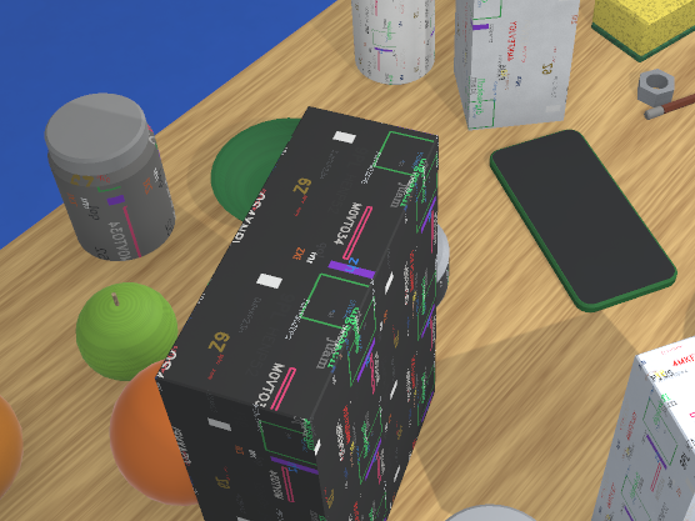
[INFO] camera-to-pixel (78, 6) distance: 206 cm
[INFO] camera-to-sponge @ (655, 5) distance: 84 cm
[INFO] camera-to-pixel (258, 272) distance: 46 cm
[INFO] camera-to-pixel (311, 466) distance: 44 cm
